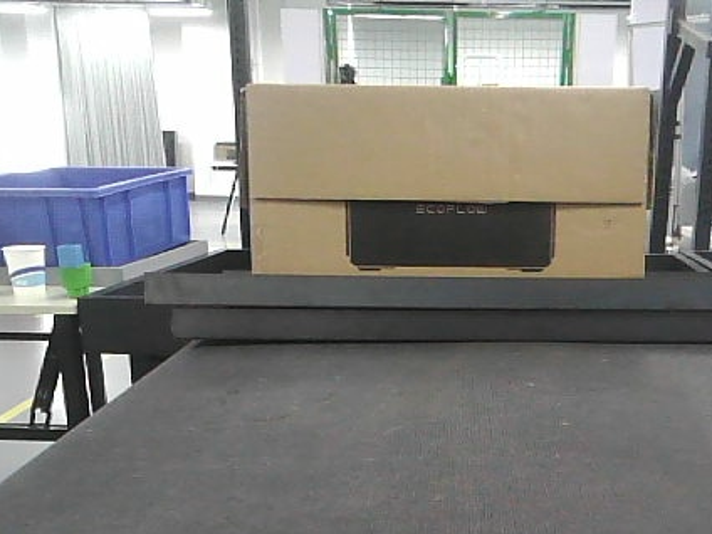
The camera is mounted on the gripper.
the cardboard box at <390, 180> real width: 21 cm.
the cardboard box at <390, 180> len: 45 cm.
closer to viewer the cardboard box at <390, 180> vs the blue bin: The cardboard box.
